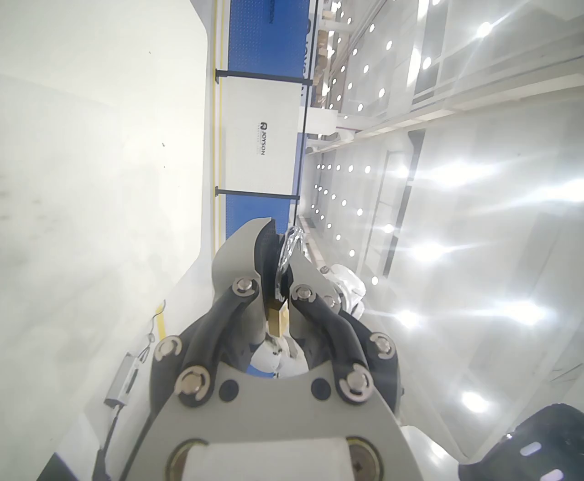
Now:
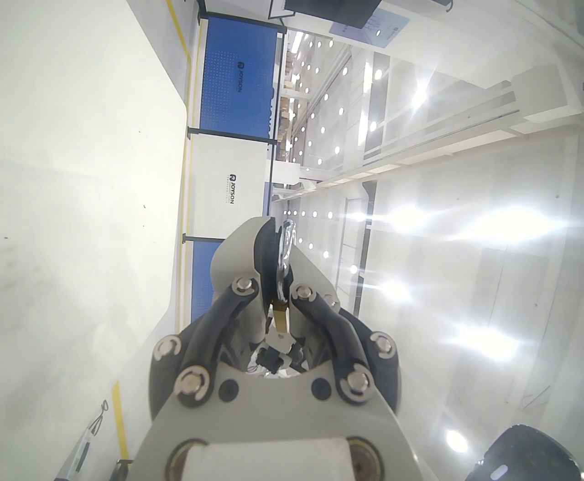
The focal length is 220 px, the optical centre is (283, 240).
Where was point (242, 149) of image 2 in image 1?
[273, 93]
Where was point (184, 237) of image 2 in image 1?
[217, 191]
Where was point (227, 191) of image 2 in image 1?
[258, 141]
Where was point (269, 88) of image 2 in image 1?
[304, 20]
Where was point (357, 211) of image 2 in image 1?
[399, 165]
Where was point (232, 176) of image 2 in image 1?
[262, 125]
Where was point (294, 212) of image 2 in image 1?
[329, 166]
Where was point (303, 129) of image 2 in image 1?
[343, 69]
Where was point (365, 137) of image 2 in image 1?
[416, 77]
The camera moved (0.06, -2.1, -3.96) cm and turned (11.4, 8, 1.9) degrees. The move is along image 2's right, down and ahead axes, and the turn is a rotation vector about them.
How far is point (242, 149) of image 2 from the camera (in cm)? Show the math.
Match in image 1: (273, 93)
Lens distortion: small
With the camera's turn undone = (273, 93) rotated by (-11.4, -8, -1.9) degrees = (241, 149)
Shift in x = 241 − 242 = -1 px, too small to triangulate
Depth by eye ≈ 302.3 cm
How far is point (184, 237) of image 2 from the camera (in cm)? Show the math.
Match in image 1: (217, 191)
Lens distortion: small
With the camera's turn undone = (217, 191) rotated by (-11.4, -8, -1.9) degrees = (183, 237)
Shift in x = 183 − 184 = -1 px, too small to triangulate
Depth by eye ≈ 307.6 cm
